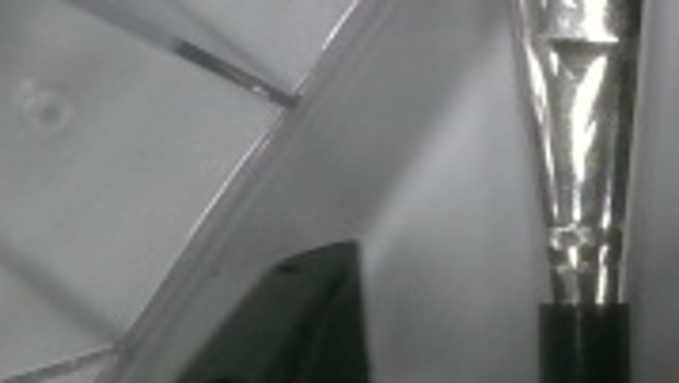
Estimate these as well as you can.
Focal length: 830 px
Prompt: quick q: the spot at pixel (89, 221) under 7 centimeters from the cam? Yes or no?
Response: no

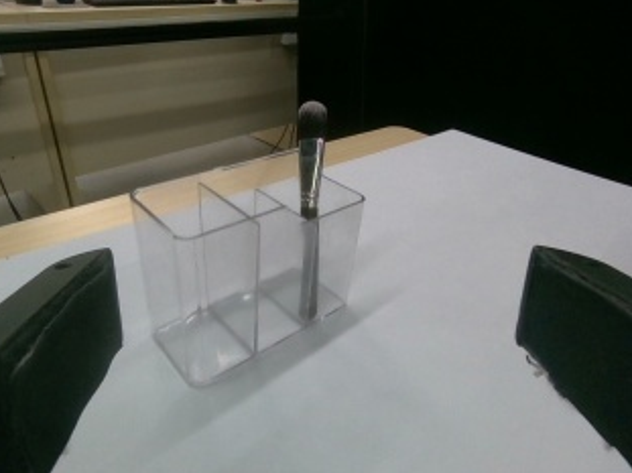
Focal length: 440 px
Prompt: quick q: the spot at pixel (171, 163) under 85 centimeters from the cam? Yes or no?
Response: no

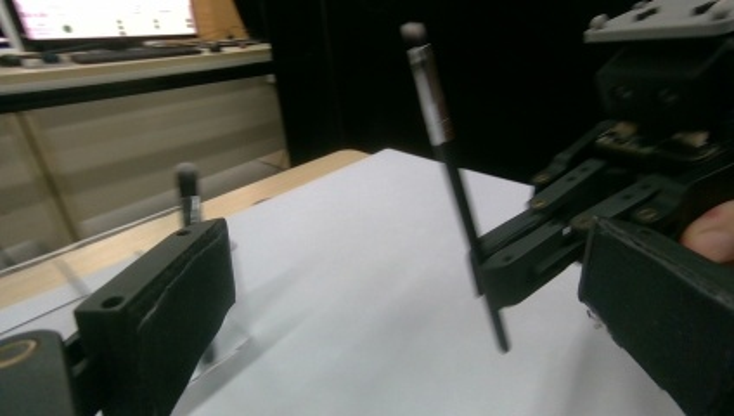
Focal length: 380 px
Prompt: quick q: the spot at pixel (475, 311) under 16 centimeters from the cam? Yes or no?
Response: no

